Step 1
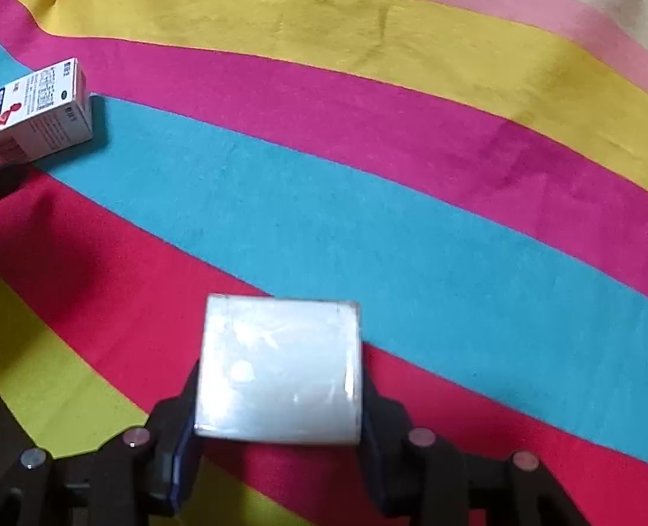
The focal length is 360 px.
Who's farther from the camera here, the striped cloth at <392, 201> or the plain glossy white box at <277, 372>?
the striped cloth
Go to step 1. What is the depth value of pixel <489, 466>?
7.0 cm
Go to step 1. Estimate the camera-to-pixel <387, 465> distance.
7.0 cm
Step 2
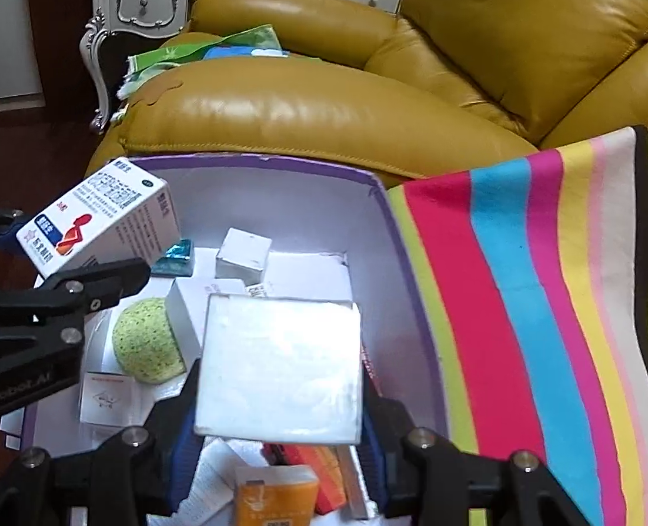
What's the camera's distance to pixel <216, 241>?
34.0 cm
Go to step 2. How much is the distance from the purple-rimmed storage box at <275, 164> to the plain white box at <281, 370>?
23.2 cm
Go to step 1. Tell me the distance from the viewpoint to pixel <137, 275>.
13.1 cm
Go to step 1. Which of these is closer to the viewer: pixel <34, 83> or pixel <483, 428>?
pixel <483, 428>
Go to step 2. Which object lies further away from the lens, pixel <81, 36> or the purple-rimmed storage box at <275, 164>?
pixel <81, 36>
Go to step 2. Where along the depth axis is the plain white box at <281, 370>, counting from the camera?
8.7 cm
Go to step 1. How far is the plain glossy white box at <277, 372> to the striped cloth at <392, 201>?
7.9 cm
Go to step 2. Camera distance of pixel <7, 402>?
6.3 cm
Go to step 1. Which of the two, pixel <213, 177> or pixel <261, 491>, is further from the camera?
pixel <213, 177>
